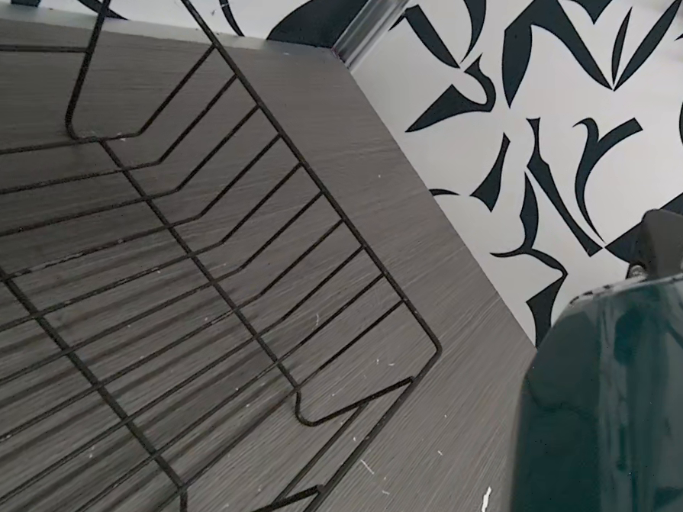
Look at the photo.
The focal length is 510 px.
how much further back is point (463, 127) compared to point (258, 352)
339 millimetres

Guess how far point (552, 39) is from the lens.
687 millimetres

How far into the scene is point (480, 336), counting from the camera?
663 millimetres

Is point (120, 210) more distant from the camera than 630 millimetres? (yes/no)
no

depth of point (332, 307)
540 millimetres

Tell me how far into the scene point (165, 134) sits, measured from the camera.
539 millimetres

